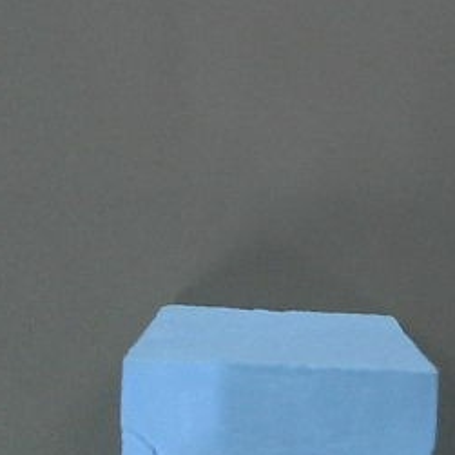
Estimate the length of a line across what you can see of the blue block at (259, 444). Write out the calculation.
True span ≈ 5.7 cm
Opposite edges: (124, 441), (432, 450)
Apparent span = √((432 − 124)² + (450 − 441)²) = 308 px
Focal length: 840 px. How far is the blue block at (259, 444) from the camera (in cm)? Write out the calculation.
Distance from the camera = focal length × true span / apparent span = 840 × 5.7 / 308 = 15.5 cm
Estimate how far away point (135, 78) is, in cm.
22.5
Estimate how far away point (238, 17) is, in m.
0.226
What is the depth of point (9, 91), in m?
0.224
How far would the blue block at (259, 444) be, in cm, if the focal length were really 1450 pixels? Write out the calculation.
Distance from the camera = focal length × true span / apparent span = 1450 × 5.7 / 308 = 26.8 cm
